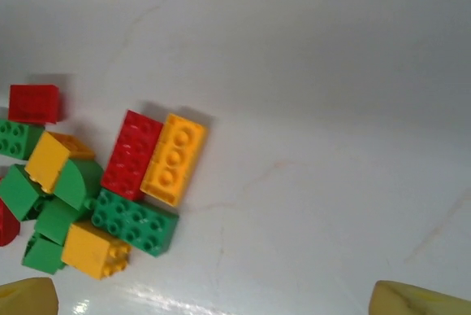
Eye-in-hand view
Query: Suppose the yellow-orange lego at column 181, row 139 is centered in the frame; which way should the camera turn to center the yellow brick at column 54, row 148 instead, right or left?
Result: Left.
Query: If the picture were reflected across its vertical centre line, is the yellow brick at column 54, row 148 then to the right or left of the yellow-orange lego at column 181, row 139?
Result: Right.
